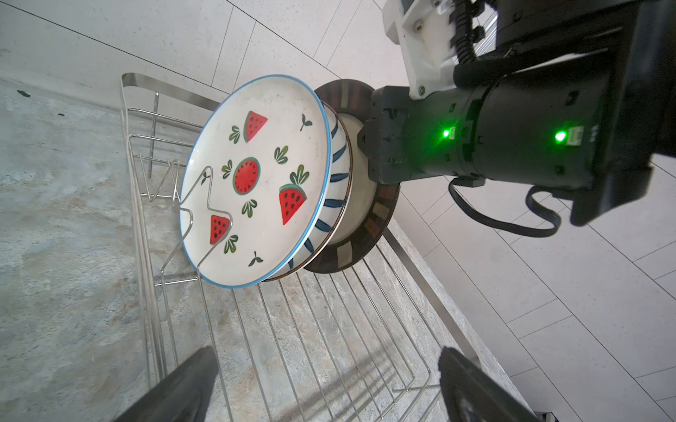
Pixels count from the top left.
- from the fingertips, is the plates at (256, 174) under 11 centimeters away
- no
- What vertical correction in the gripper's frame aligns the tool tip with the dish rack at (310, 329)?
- down 16.5 centimeters
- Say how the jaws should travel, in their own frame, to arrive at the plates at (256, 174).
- left 7.1 centimeters, up 2.1 centimeters and forward 18.3 centimeters
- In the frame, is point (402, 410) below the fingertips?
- yes
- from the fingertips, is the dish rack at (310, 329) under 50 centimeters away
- yes
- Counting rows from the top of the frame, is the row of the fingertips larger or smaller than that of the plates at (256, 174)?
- larger
